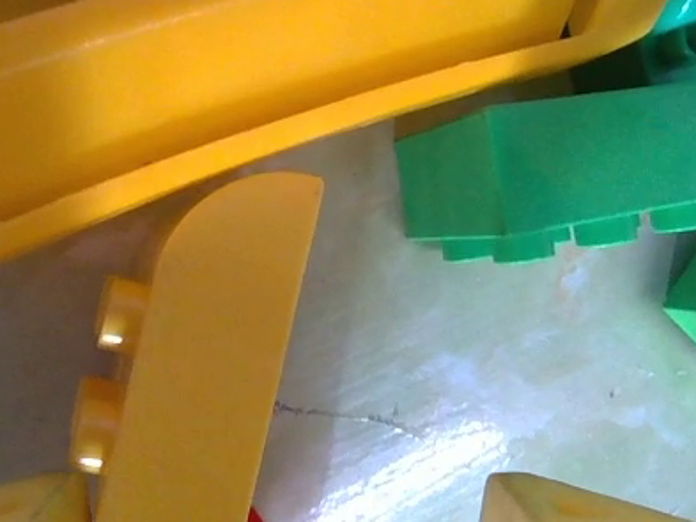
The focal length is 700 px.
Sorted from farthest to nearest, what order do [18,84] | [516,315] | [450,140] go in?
[516,315]
[450,140]
[18,84]

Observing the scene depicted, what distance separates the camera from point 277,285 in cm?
9.1

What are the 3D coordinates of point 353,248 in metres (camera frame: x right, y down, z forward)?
(0.001, -0.002, 0.128)

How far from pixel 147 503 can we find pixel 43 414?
0.035 metres

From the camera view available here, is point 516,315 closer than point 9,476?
No

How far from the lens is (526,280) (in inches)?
5.59

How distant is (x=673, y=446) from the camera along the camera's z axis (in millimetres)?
157

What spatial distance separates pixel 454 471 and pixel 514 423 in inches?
0.62

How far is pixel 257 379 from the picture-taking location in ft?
0.294

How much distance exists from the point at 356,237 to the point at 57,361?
0.056 metres

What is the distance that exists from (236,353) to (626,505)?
4.9 centimetres

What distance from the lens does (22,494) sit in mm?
79

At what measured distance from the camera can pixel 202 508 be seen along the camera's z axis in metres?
0.087

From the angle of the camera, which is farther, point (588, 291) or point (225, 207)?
point (588, 291)

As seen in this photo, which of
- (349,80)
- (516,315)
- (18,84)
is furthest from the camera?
(516,315)

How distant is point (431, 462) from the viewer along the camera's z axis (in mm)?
135

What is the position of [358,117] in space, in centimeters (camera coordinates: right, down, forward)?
(0.1, -1.9, 9.1)

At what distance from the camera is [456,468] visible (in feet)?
0.450

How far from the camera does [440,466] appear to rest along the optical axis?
0.445 feet

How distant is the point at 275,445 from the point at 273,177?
2.16 inches

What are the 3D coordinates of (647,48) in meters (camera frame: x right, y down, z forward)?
(0.053, -0.038, 0.128)

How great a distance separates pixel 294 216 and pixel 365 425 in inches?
2.12

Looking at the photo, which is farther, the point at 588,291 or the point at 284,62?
the point at 588,291
